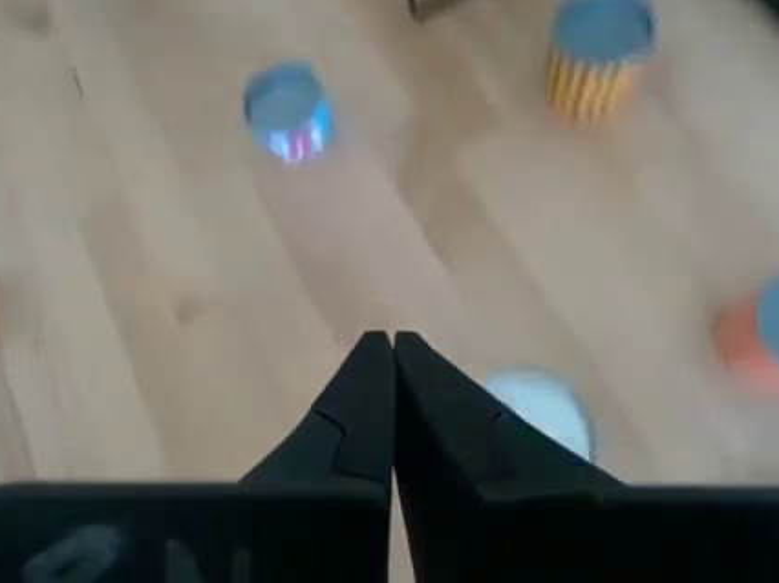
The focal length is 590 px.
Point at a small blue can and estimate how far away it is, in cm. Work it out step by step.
Position in the image: (286, 101)
Opposite edges: (269, 70), (308, 158)
Size in pixels = √((308 - 269)² + (158 - 70)²) = 96 px
True size ≈ 7.5 cm
Depth = focal length × true size / size in pixels = 590 × 7.5 / 96 = 46.1 cm
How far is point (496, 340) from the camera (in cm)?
38.6
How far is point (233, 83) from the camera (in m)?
0.492
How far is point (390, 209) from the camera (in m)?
0.429
